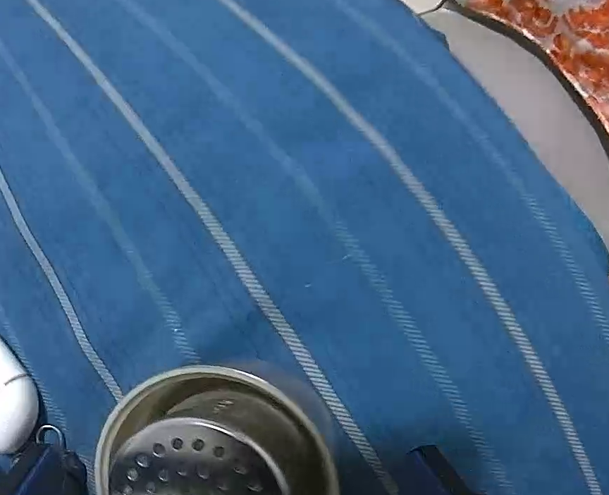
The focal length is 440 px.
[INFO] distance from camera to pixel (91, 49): 7 inches.
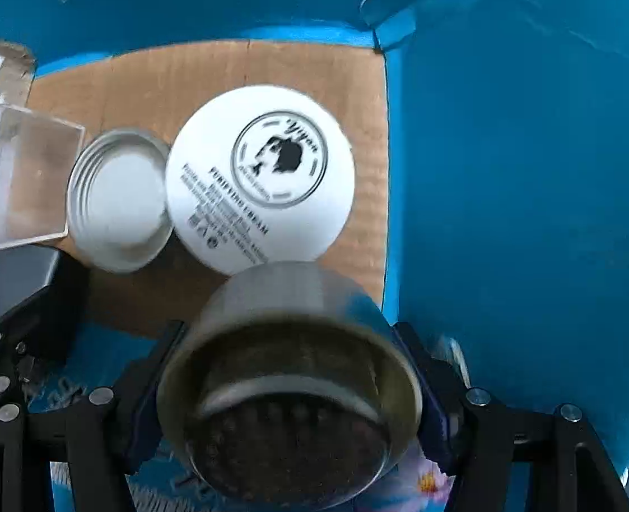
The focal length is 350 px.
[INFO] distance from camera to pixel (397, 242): 6 inches.
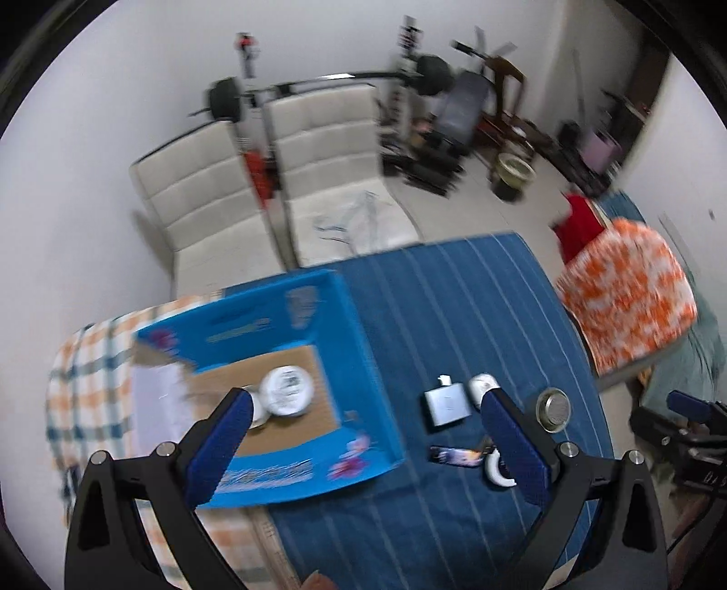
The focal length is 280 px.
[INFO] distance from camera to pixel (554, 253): 57 inches.
